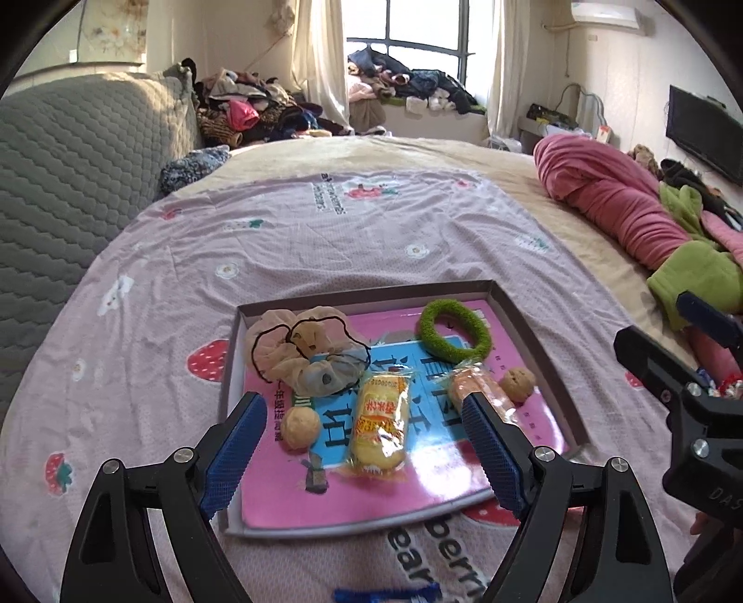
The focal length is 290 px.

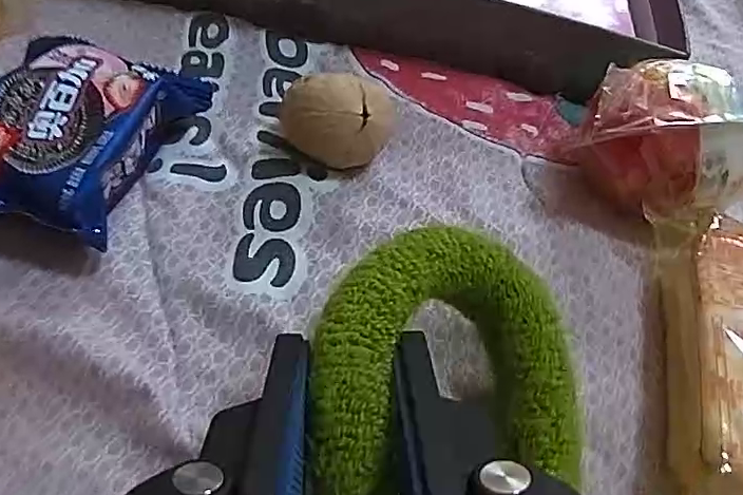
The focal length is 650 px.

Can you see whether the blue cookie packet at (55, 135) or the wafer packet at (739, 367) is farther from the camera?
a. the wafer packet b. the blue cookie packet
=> b
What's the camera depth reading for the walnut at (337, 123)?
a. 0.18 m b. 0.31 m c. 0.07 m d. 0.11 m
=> a
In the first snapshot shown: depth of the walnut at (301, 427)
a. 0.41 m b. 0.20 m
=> b
